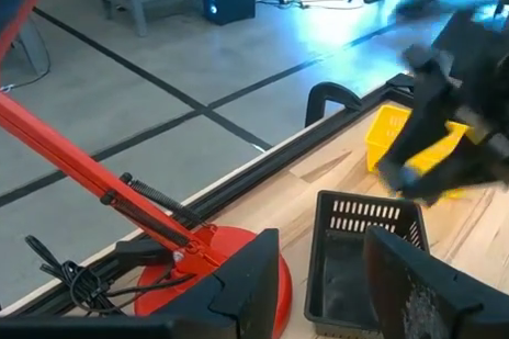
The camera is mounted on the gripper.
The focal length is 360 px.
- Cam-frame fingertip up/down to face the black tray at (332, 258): Down
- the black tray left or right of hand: Right
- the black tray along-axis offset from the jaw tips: 24.0cm
